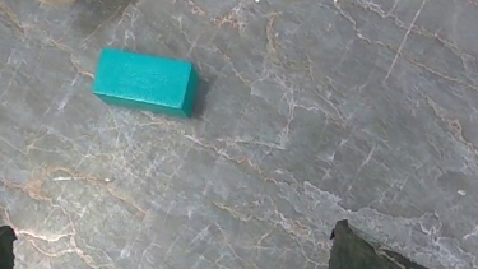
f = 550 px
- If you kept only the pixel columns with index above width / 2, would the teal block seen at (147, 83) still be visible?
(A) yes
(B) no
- B
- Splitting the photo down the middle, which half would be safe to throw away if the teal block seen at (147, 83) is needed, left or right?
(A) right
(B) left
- A
